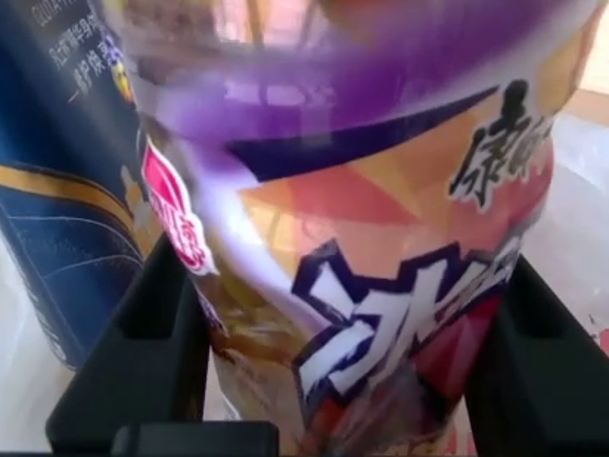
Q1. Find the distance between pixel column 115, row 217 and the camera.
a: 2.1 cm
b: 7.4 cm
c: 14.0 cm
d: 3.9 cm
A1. c: 14.0 cm

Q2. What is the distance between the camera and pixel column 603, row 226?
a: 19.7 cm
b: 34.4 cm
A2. a: 19.7 cm

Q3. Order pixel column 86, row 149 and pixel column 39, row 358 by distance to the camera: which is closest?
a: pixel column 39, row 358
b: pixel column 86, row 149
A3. b: pixel column 86, row 149

